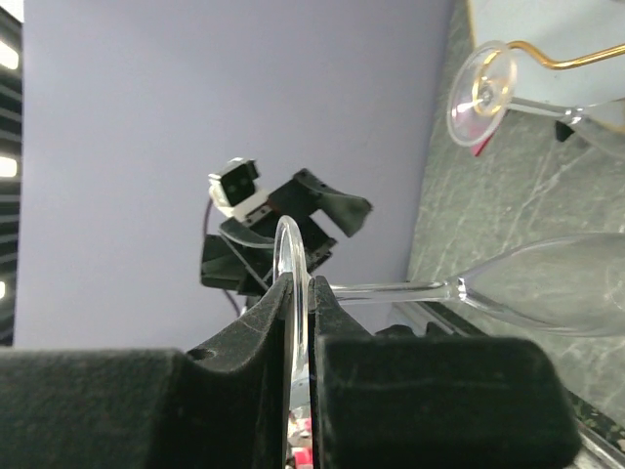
<question>Estimate the depth separation of pixel x=332, y=124 relative to pixel x=460, y=158.</question>
<answer>11.6 cm</answer>
<question>Estimate the depth separation of pixel x=149, y=30 relative to pixel x=180, y=417.</question>
<answer>74.9 cm</answer>
<question>Quick check: how far is pixel x=163, y=233 from pixel x=460, y=158?</question>
<answer>65.1 cm</answer>
<question>Compute the depth of pixel x=163, y=233 in camera coordinates.</question>
<answer>84.9 cm</answer>
<question>How much distance separates the camera from pixel x=447, y=149?</question>
<answer>81.8 cm</answer>
<question>I'd like to know the distance between pixel x=180, y=417 and pixel x=138, y=23.</question>
<answer>93.4 cm</answer>
<question>For this image, determine the depth of pixel x=138, y=23.</question>
<answer>77.3 cm</answer>
